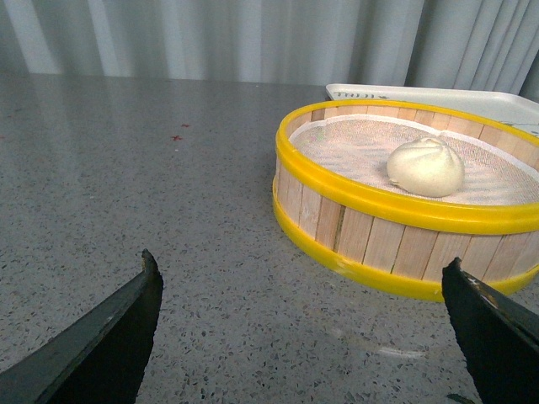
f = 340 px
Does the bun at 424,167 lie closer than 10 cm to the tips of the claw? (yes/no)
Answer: no
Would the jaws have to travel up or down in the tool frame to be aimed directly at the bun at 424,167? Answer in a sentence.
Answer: To aim directly at the bun at 424,167, the end effector must shift, in its own frame, down.
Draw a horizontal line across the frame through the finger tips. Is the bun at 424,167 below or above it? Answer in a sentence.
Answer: The bun at 424,167 appears above the finger tips in the frame.
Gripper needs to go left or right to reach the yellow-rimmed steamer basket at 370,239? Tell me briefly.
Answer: Going by the photo, right.
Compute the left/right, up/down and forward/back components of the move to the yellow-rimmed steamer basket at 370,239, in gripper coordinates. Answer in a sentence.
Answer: Go 5.2 cm right, 4.7 cm down and 8.5 cm forward.
